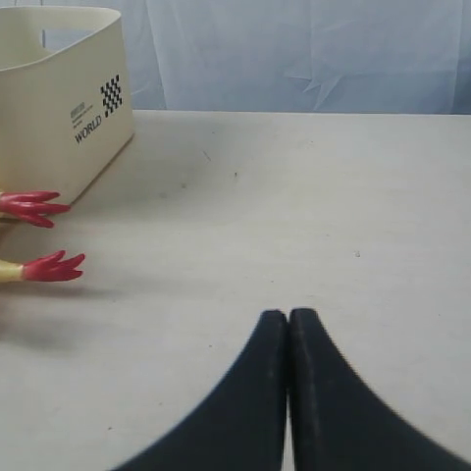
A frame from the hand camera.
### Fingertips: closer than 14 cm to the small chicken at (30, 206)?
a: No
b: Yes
a: No

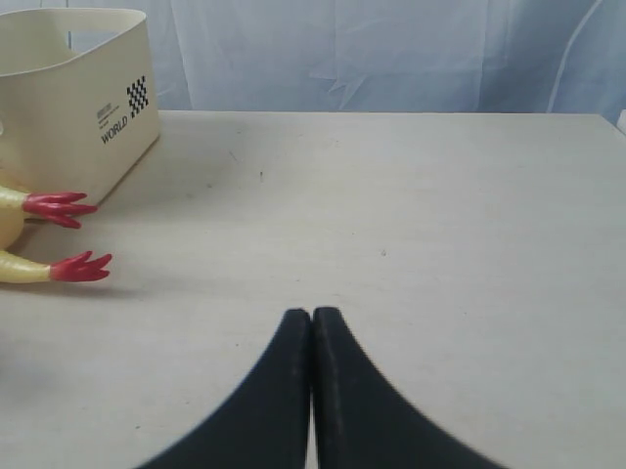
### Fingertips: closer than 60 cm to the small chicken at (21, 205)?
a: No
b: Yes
b: Yes

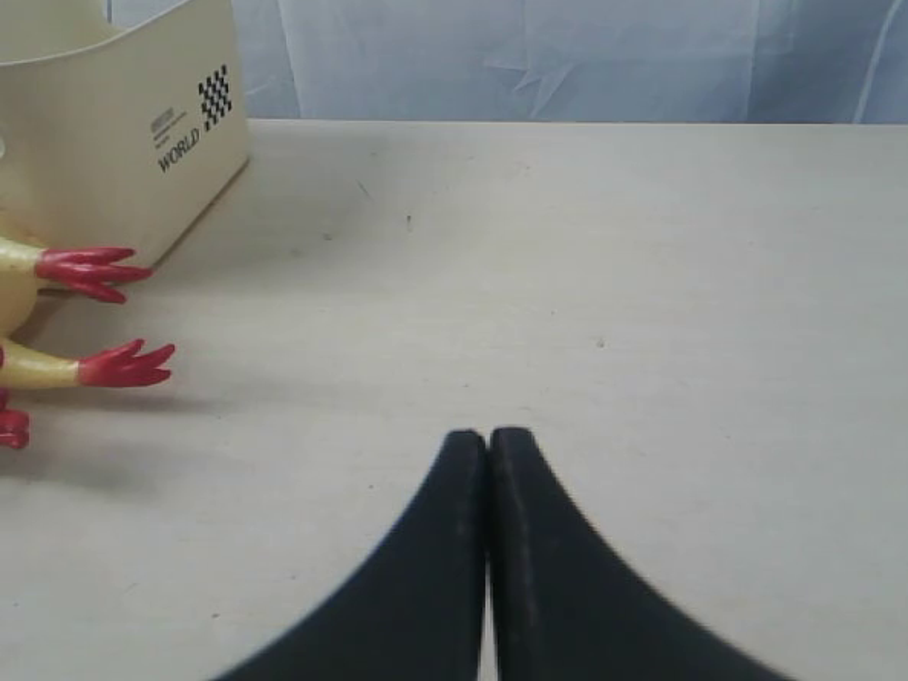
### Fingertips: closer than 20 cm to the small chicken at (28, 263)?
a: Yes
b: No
b: No

